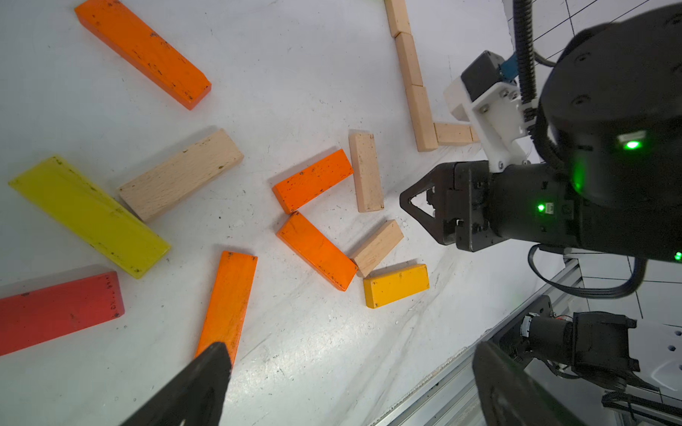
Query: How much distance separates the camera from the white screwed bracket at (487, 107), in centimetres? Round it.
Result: Maybe 21 centimetres.
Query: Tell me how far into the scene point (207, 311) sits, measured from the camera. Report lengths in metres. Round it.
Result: It's roughly 0.20 metres from the lens.
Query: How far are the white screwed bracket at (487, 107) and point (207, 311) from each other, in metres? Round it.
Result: approx 0.28 metres
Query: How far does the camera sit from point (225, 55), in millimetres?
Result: Looks like 244 millimetres.
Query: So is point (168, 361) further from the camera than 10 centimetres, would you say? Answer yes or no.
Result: yes
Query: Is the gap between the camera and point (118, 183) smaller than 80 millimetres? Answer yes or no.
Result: no
